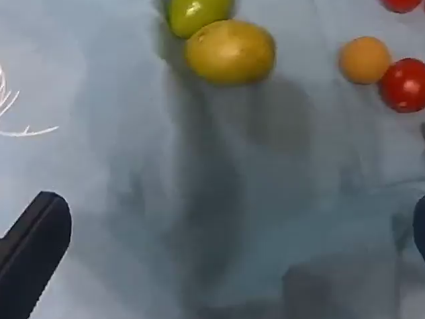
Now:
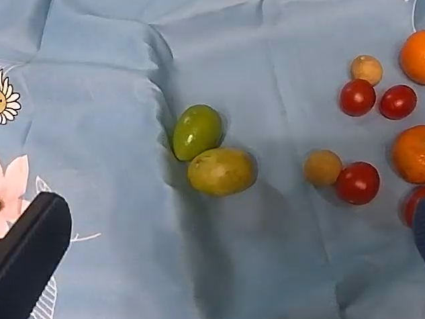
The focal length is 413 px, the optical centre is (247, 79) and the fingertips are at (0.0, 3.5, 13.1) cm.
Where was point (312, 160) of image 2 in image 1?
[351, 50]
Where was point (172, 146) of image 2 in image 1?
[168, 16]
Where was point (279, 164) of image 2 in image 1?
[306, 54]
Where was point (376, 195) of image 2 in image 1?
out of view
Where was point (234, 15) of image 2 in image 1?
out of view
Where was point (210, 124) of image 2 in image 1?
out of view
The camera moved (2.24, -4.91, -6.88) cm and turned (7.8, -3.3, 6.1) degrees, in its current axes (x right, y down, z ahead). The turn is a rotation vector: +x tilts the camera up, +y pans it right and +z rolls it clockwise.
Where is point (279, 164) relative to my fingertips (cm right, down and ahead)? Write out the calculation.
In image 1: (306, 54)
Lens distortion: small
Corrected for the turn = (306, 54) rotated by (-7.8, 3.3, -6.1) degrees = (330, 103)
Disparity in y = 103 - 164 = -61 px
Pixels from centre = 103 - 79 = 24 px
Depth = (focal length · move down - pixels from centre · move ahead) / disparity = (413 · (-4.91) - 24 · (-6.88)) / (-61) = (-2027.83 - (-165.12)) / (-61) = -1862.71 / (-61) = 30.5 cm
Right of the camera = (x - centre x) · depth / focal length = (279 - 247) · 30.5 / 413 = 2.4 cm
Down from the camera = (y - centre y) · depth / focal length = (164 - 79) · 30.5 / 413 = 6.3 cm
From the fingertips = (right, down, depth) - fingertips = (2.4, 6.3, 30.5) - (0.0, 3.5, 13.1) = (2.4, 2.8, 17.4) cm
Would the fingertips close on that exact spot? no
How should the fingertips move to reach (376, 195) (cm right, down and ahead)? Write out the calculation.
In image 1: out of view, so can't triangulate
Estimated depth ≈ 27.3 cm
Right of the camera ≈ 9.1 cm
Down from the camera ≈ 8.2 cm
From the fingertips = (right, down, depth) - fingertips = (9.1, 8.2, 27.3) - (0.0, 3.5, 13.1) = (9.1, 4.7, 14.2) cm
Would the fingertips close on that exact spot? no
